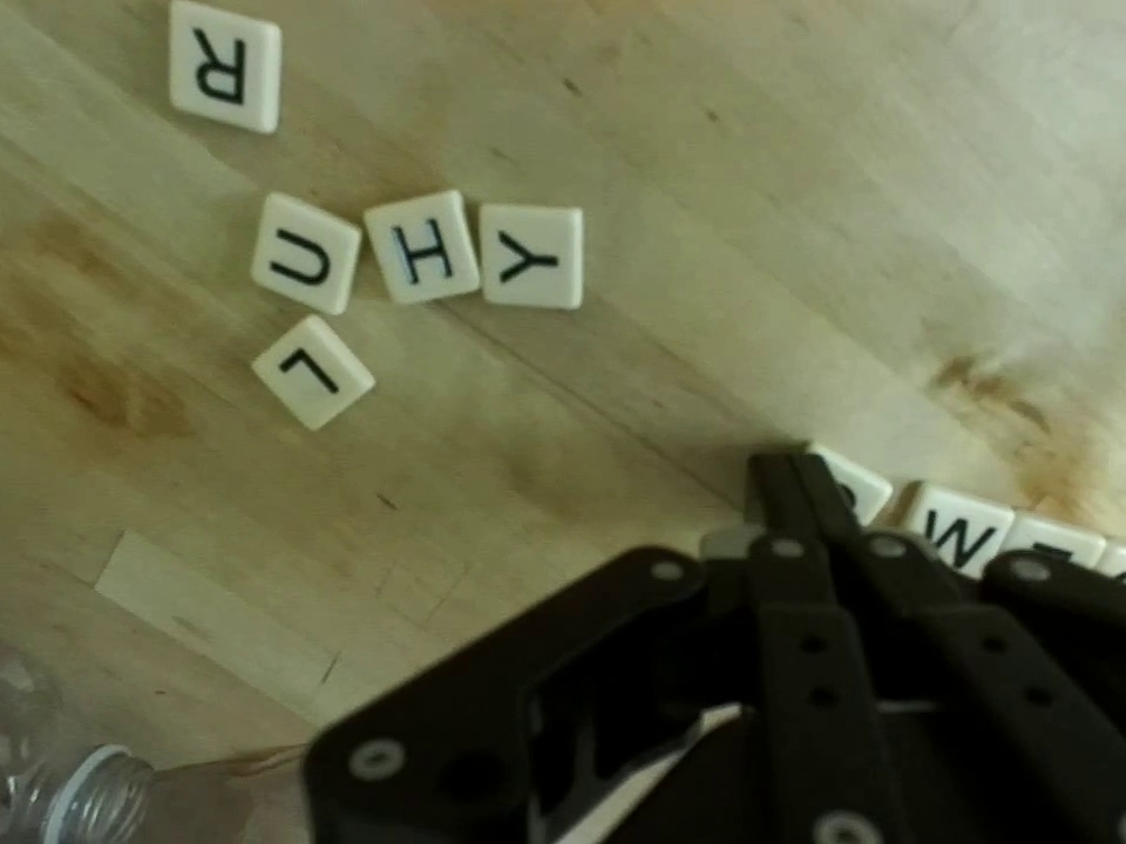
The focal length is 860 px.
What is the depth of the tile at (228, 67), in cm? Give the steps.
Real size ≈ 1.9 cm
Opposite edges: (170, 52), (280, 81)
Size in the image = √((280 − 170)² + (81 − 52)²) = 114 px
Distance from the camera = focal length × real size ÷ size in the image = 860 × 1.9 ÷ 114 = 14.3 cm
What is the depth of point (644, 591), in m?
0.11
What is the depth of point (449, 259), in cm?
16.1
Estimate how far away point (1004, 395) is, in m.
0.16
